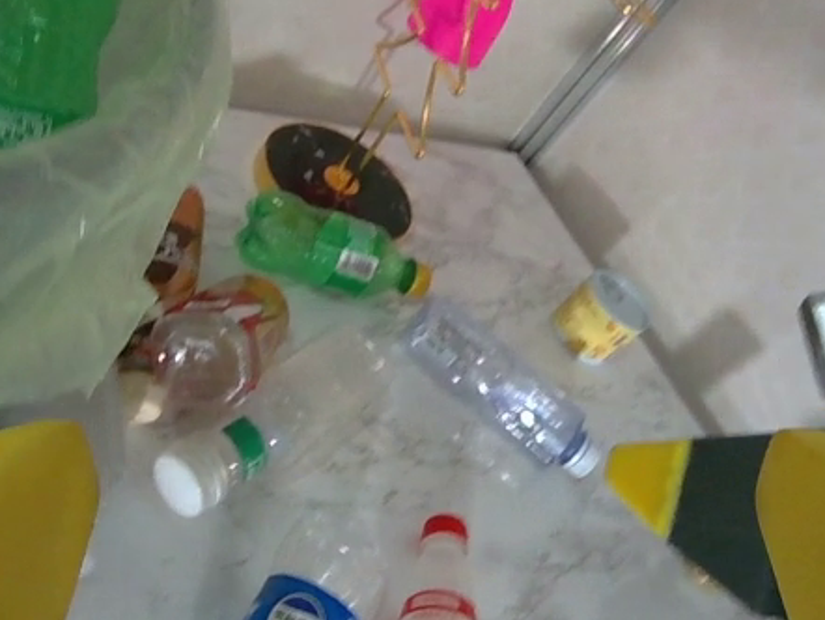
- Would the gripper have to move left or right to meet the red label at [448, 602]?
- right
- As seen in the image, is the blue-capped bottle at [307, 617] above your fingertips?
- no
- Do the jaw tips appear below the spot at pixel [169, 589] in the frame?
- no
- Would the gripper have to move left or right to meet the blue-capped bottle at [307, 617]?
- left
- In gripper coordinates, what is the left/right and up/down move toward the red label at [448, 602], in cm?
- right 1.2 centimetres, down 30.9 centimetres
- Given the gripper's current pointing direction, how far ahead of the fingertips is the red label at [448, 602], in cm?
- 18.7 centimetres
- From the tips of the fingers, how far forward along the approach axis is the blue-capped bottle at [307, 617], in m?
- 0.143 metres
